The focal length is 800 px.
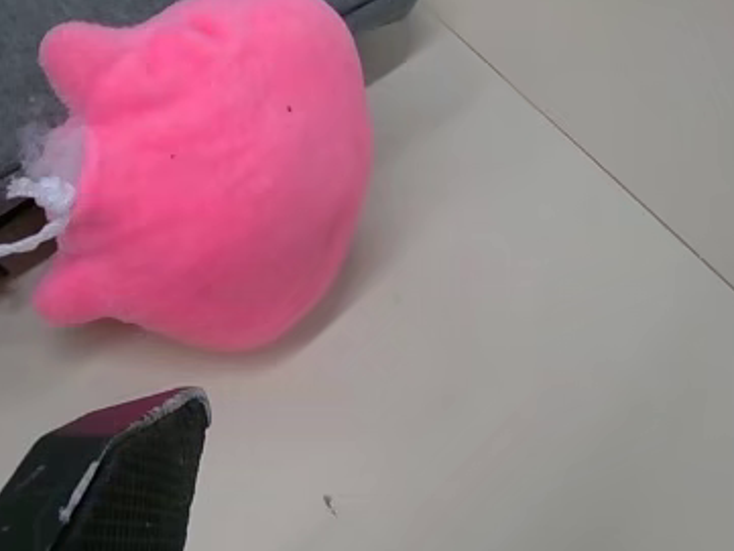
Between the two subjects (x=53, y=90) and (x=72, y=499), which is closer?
(x=72, y=499)

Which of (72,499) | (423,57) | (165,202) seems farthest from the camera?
(423,57)

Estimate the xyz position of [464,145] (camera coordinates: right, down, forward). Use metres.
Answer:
(0.037, -0.048, 0.303)

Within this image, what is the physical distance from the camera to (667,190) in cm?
33.1

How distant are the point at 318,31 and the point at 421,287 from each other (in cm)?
8.8

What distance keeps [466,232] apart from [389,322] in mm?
51

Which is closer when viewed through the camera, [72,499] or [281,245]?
[72,499]

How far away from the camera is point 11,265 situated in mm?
220

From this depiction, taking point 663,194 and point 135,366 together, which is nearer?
point 135,366

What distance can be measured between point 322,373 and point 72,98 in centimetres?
9.7

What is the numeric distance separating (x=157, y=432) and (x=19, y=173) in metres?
0.142

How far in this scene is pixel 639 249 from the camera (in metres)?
0.307

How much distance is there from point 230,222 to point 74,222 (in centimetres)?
3.5

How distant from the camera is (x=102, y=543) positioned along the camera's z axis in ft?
0.226

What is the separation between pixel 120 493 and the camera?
73 millimetres

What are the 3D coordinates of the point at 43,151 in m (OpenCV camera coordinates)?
(-0.078, -0.030, 0.202)

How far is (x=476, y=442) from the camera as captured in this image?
23.5cm

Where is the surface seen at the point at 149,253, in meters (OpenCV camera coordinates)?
(-0.050, -0.005, 0.190)

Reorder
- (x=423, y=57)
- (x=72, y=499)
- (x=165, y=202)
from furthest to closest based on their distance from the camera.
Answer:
(x=423, y=57) > (x=165, y=202) > (x=72, y=499)

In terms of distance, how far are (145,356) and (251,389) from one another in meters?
0.029

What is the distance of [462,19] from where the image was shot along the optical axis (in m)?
0.341

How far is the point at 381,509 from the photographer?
21.5 centimetres

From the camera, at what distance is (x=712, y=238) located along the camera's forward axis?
0.324 m
